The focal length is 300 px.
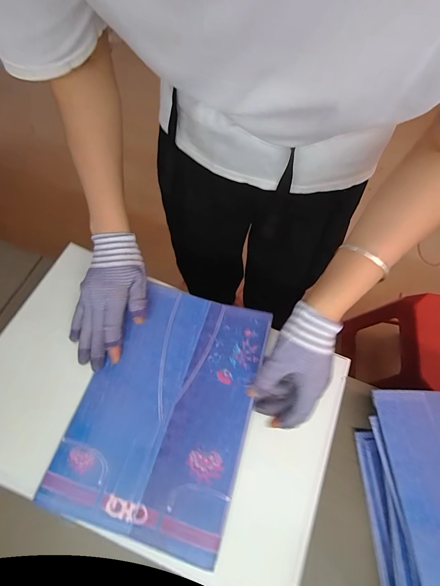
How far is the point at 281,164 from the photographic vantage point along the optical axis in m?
0.399

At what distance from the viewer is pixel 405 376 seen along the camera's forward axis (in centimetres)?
74.8

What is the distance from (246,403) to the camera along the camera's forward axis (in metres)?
0.358

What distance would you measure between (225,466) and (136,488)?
0.101 metres

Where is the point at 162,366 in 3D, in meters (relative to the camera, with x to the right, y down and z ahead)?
(-0.074, 0.095, 0.381)

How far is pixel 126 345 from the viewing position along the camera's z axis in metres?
0.387

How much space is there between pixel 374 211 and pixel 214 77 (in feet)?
0.721

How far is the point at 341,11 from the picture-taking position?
0.161 meters

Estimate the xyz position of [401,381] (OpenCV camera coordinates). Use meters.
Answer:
(0.460, 0.225, 0.746)

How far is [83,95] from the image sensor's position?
337 mm

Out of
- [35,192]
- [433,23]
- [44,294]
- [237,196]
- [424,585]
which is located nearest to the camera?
[433,23]

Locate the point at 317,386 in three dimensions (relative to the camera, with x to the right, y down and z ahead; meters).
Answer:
(0.102, 0.098, 0.310)

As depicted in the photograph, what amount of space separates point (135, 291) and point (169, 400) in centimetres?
14.3

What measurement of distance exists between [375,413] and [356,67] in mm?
353

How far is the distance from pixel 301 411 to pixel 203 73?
324 millimetres

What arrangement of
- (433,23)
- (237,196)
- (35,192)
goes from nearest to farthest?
(433,23) → (237,196) → (35,192)

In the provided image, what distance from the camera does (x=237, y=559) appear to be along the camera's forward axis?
328mm

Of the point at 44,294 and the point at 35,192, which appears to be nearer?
the point at 44,294

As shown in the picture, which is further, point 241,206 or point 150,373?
point 241,206

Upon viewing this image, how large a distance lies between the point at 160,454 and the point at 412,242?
1.186ft

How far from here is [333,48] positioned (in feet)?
0.597

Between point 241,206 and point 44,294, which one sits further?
point 241,206

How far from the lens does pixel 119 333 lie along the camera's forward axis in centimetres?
37.0
